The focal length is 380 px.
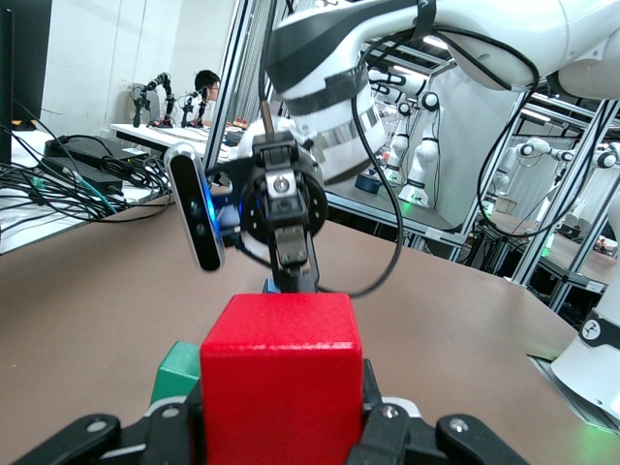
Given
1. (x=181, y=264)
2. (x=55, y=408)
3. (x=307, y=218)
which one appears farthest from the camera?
(x=181, y=264)

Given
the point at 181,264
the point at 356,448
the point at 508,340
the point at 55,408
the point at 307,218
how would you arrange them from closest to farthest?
the point at 356,448, the point at 307,218, the point at 55,408, the point at 181,264, the point at 508,340

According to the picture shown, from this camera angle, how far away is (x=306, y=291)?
344 millimetres

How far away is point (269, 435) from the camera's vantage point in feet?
0.366

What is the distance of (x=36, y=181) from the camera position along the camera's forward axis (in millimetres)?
749

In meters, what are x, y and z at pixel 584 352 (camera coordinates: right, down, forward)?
(0.523, 0.222, 0.717)

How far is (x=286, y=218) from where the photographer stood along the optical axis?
0.307 meters

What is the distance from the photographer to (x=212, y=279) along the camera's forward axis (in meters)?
0.692

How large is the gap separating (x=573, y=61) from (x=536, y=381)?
1.858 ft

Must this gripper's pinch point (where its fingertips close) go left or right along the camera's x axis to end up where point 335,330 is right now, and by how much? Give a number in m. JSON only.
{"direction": "right", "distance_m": 0.017}

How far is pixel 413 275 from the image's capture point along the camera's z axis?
3.593 feet

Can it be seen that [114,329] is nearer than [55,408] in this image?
No

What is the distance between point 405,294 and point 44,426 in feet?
2.512

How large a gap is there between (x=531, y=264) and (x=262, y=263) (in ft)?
4.643

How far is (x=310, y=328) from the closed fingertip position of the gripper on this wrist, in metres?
0.055

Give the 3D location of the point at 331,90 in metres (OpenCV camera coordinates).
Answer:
(0.019, -0.145, 0.372)

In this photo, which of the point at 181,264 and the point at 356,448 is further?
the point at 181,264

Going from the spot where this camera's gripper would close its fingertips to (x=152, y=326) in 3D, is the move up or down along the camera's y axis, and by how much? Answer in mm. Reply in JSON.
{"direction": "down", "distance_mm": 60}

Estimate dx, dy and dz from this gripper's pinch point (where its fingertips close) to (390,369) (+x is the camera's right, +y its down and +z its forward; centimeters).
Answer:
(13.3, 14.7, 42.5)

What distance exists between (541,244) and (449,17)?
51.58 inches

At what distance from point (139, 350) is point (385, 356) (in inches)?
14.81

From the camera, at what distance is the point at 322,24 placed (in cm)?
35.6

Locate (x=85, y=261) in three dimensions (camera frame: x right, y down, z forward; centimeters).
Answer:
(-37.5, 4.0, 61.4)

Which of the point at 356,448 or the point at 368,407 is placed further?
the point at 368,407

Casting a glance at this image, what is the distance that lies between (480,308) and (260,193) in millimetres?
885

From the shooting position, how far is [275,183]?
12.22 inches

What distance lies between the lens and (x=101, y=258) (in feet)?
2.100
